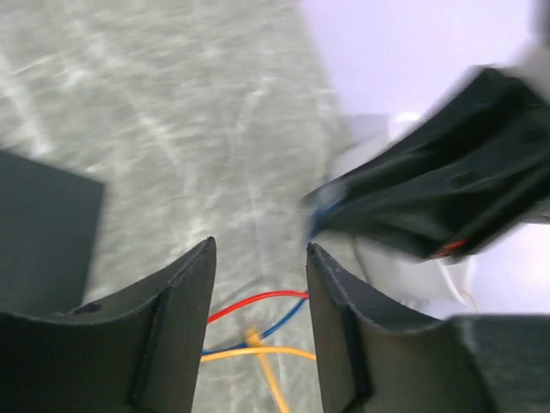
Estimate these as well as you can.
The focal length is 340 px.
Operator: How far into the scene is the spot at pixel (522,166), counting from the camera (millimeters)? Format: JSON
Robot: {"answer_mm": 149}
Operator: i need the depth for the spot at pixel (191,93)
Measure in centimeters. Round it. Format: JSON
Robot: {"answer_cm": 43}
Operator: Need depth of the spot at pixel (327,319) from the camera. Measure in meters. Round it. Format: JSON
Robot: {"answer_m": 0.09}
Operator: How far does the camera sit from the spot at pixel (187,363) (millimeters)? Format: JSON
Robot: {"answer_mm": 104}
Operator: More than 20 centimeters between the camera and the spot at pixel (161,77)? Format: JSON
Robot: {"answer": true}
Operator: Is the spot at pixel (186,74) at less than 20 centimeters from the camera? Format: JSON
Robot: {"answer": false}
